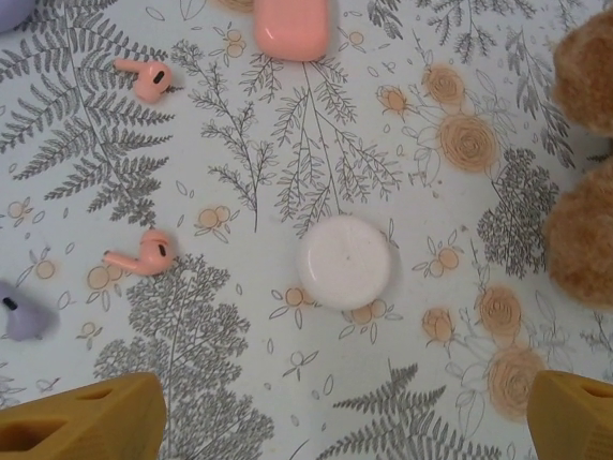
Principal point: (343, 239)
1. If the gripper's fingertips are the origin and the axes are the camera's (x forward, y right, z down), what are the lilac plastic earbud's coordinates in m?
(0.092, -0.144, -0.001)
